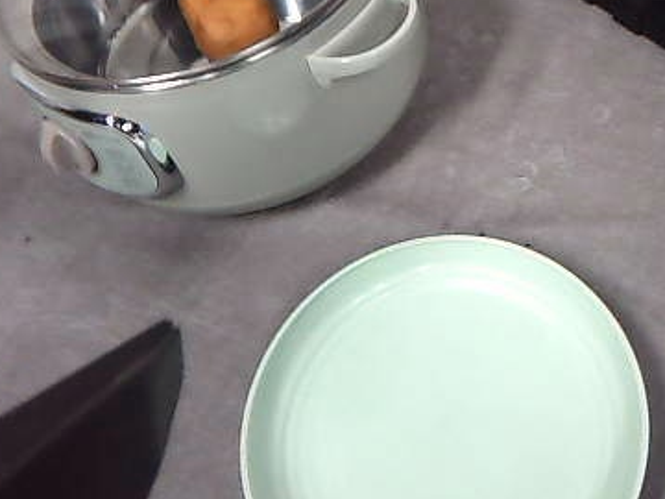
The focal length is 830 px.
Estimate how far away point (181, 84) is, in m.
0.43
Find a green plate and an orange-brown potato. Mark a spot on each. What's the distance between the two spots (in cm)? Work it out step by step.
Green plate: at (446, 420), depth ~ 42.7 cm
Orange-brown potato: at (228, 13), depth ~ 51.6 cm
Offset across the image ~ 25.8 cm
Depth offset = 51.6 - 42.7 = 8.9 cm
Total distance = sqrt(offset across the image**2 + depth offset**2) = sqrt(25.8**2 + 8.9**2) = 27.3 cm
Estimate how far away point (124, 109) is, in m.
0.44
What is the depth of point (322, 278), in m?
0.50
